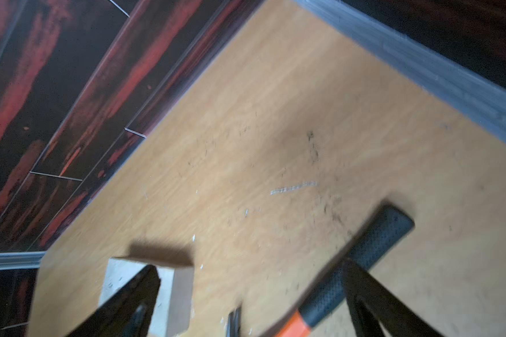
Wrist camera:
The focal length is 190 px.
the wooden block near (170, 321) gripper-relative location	10 cm left, 21 cm down, 8 cm forward
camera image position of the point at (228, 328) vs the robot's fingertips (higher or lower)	lower
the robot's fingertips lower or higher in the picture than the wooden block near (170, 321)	higher
